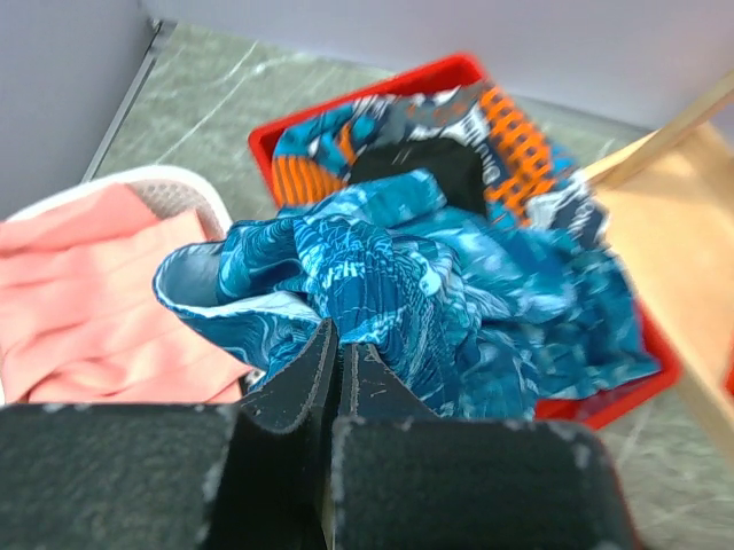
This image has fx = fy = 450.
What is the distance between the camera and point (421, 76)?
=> 0.530m
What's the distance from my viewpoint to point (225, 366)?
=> 0.448m
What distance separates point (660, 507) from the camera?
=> 0.476m
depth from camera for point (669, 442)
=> 0.497m
